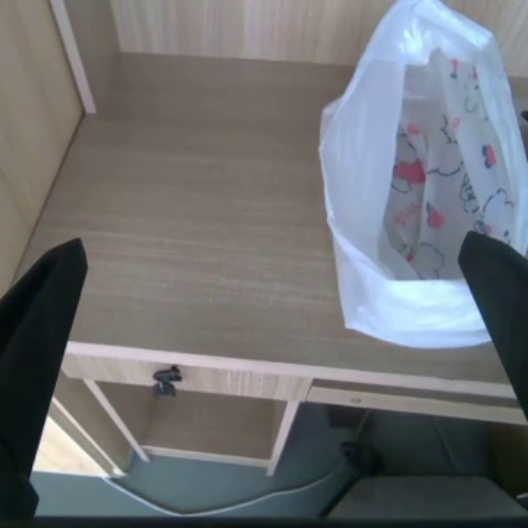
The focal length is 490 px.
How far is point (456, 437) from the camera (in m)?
1.063
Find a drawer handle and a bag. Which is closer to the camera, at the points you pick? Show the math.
Drawer handle: at (165, 376), depth ≈ 48.0 cm
Bag: at (423, 154), depth ≈ 56.6 cm
Depths: 48.0 < 56.6
Closer to the camera: drawer handle
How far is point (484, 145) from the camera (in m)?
0.453
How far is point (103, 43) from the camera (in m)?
0.629
